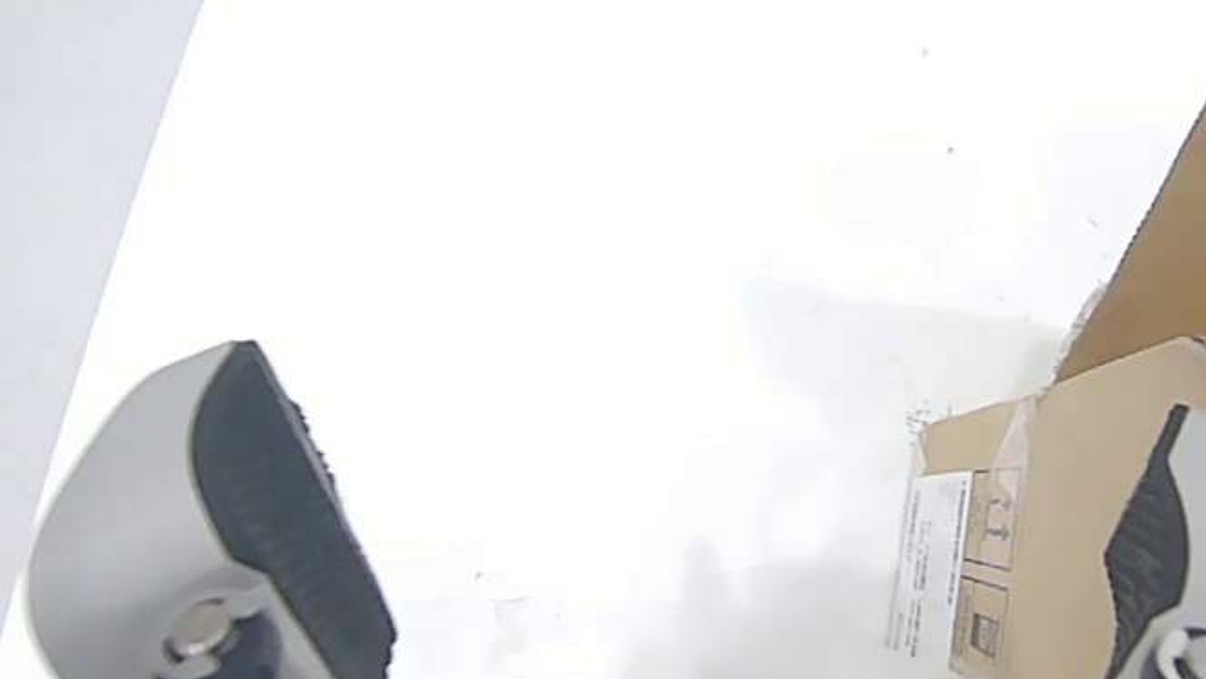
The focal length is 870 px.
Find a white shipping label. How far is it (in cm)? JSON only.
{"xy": [939, 496], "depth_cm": 37.6}
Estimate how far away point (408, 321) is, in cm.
41.9
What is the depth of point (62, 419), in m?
0.985
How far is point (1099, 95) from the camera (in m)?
0.447
